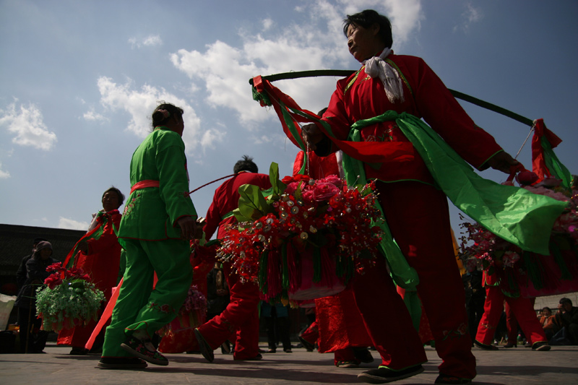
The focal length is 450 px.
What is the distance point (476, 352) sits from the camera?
553cm

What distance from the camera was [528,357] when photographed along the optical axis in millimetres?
4332

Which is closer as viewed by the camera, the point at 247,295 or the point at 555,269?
the point at 555,269

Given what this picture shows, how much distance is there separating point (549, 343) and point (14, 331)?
349 inches

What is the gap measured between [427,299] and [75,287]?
162 inches

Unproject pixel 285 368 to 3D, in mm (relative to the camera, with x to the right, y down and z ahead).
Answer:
(-25, 1351, 3461)

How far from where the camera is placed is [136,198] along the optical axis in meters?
3.40

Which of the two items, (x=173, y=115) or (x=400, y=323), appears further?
(x=173, y=115)

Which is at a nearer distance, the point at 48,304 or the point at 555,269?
the point at 555,269

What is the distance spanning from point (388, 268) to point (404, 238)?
0.19 meters

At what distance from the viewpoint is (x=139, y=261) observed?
330cm

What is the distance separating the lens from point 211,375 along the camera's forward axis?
270 cm

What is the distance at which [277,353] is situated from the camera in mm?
7188

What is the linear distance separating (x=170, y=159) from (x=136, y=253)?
2.42 ft

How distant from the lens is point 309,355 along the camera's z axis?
20.3 feet

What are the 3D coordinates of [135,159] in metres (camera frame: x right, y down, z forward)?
(-1.24, -0.27, 3.62)

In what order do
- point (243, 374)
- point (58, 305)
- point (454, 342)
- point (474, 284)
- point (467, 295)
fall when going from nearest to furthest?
point (454, 342)
point (243, 374)
point (58, 305)
point (474, 284)
point (467, 295)

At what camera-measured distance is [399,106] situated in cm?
260

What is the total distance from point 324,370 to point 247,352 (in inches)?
61.9

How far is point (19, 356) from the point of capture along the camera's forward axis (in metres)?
4.63

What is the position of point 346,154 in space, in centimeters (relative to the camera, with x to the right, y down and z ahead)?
(35, -23, 271)

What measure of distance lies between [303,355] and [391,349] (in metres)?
3.91

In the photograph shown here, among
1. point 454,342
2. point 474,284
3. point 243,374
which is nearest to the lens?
point 454,342
